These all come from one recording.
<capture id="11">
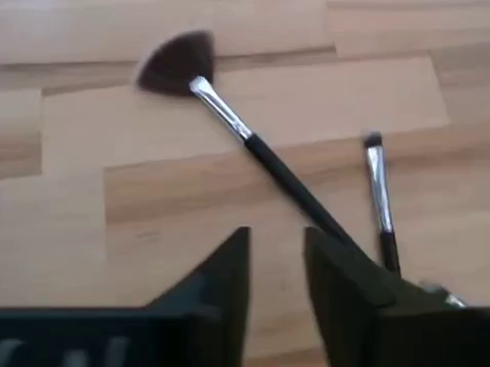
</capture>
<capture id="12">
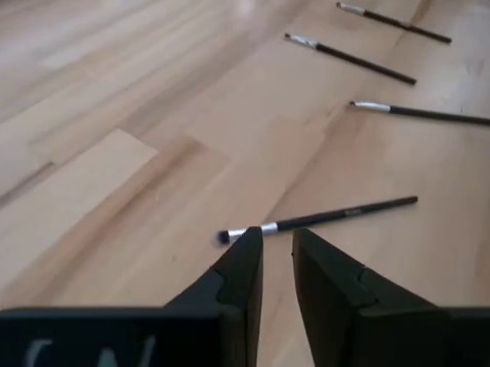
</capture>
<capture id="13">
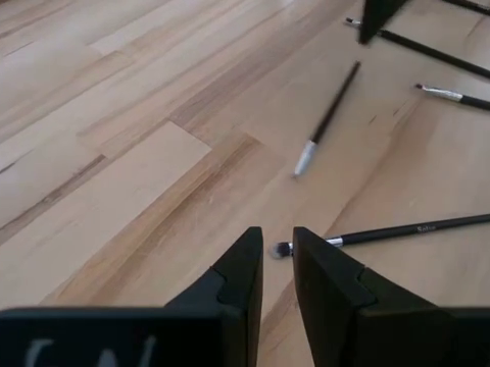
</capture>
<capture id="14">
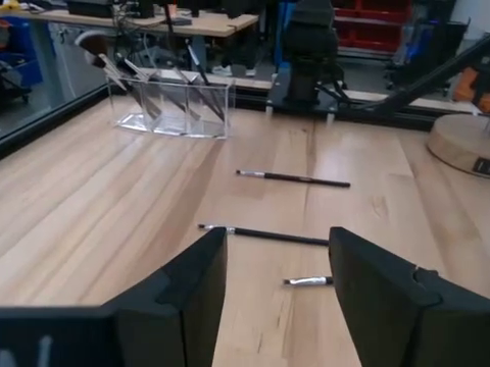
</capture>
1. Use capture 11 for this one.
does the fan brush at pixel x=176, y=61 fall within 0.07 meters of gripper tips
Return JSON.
{"answer": false}
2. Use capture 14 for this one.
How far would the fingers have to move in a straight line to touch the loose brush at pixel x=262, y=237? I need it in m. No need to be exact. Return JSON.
{"answer_m": 0.22}
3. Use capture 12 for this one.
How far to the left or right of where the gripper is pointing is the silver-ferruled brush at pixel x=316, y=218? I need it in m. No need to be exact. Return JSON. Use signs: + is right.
{"right_m": 0.03}
